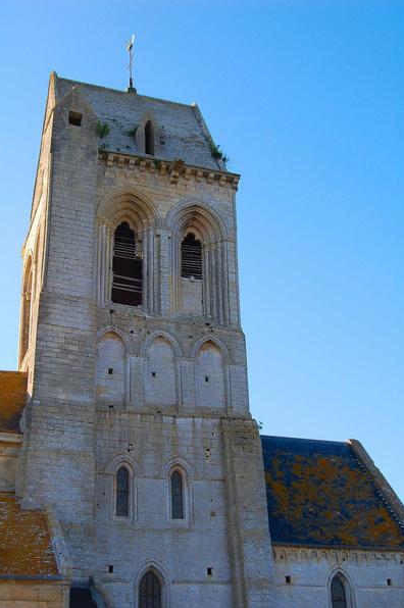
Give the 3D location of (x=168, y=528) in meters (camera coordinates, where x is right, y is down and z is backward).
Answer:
(-0.95, 6.45, -24.20)

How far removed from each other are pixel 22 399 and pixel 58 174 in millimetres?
7440

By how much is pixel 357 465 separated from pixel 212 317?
8186mm

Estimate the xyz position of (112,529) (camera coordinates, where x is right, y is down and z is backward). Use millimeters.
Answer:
(-2498, 6322, -23627)

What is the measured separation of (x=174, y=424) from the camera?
1012 inches

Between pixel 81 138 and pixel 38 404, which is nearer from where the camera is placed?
pixel 38 404

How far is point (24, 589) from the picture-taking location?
1869cm

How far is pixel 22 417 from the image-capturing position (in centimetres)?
2385

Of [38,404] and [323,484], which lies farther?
[323,484]

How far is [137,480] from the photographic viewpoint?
2455 cm

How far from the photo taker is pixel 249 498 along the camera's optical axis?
81.6 feet

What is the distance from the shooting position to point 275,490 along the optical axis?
28483mm

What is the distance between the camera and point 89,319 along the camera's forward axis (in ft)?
84.4

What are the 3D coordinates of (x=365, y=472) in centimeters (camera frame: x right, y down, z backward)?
(594, 613, -3064)

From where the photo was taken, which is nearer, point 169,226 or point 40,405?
point 40,405

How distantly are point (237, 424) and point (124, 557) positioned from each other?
5.39 meters

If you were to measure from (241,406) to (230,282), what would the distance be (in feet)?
14.9

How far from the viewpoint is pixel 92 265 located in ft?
87.7

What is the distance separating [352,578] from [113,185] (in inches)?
589

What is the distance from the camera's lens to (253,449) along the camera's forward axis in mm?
25890

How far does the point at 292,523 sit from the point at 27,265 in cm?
1347
